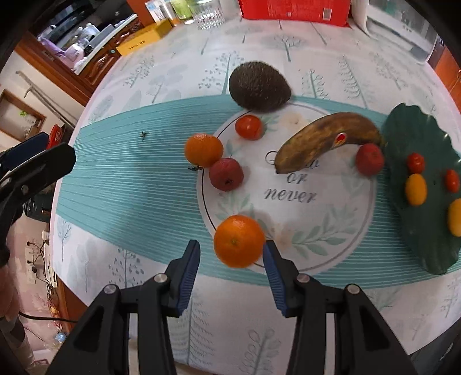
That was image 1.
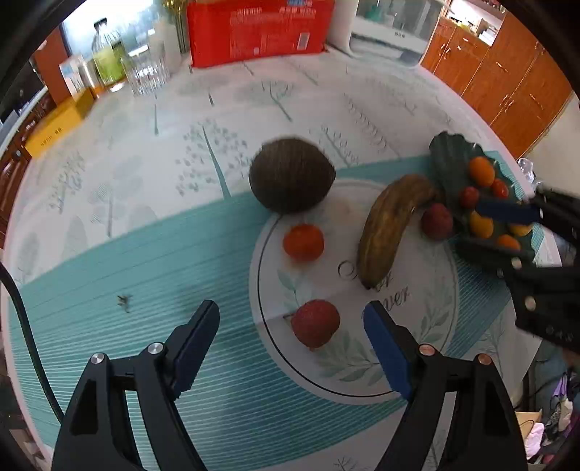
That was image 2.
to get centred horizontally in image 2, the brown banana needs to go left.
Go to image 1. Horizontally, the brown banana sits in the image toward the right.
